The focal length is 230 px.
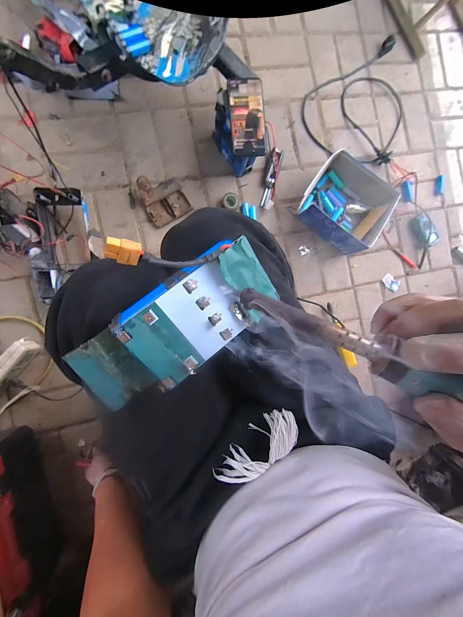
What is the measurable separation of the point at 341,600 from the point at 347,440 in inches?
7.06

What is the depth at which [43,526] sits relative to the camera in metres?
0.514

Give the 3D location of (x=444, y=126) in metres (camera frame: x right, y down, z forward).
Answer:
(0.726, -0.621, 0.793)

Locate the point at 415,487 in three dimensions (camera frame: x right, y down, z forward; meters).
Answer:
(0.594, 0.576, 0.751)

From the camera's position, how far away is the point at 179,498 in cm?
26.0

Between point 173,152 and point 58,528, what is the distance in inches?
38.67

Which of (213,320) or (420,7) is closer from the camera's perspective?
(213,320)

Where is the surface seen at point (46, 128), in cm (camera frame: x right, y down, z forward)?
(-48.2, -46.8, 60.6)

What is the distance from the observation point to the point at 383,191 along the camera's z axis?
649 mm

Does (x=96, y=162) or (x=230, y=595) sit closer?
(x=230, y=595)

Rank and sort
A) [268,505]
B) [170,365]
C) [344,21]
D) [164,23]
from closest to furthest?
[170,365]
[268,505]
[164,23]
[344,21]

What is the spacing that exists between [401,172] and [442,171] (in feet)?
0.624

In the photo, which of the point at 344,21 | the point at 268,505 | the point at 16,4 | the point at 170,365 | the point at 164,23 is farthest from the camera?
the point at 344,21

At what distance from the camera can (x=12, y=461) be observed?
47.1 cm

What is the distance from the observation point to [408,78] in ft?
2.525

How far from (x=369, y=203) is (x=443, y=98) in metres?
0.514

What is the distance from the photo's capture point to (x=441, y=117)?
79.2 centimetres

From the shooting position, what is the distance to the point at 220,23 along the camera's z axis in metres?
0.503

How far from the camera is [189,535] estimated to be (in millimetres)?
263

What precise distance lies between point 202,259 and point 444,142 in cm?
108.4

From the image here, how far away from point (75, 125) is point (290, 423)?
2.817 feet

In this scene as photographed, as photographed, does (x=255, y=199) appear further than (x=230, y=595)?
Yes

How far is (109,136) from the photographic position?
626 mm
